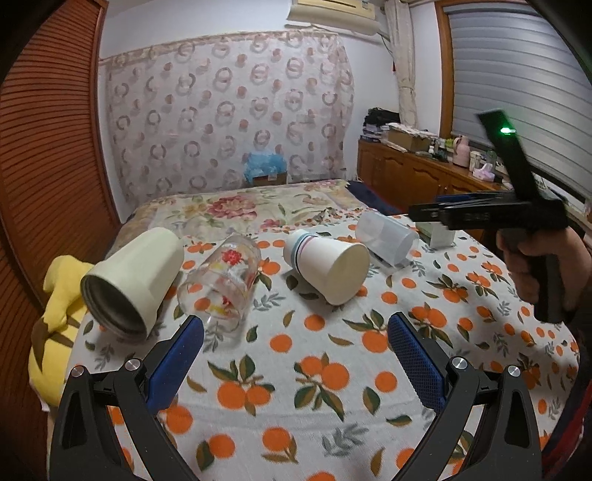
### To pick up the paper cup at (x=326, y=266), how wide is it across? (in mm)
It measures about 56mm.

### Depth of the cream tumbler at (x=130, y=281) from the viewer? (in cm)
About 16.5cm from the camera.

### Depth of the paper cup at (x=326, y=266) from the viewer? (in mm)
Roughly 215mm from the viewpoint.

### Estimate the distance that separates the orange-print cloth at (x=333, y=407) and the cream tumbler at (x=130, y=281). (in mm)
The distance is about 205mm.

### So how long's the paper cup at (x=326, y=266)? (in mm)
Around 98mm long.

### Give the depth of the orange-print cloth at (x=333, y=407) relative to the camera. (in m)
The orange-print cloth at (x=333, y=407) sits about 0.149m away.

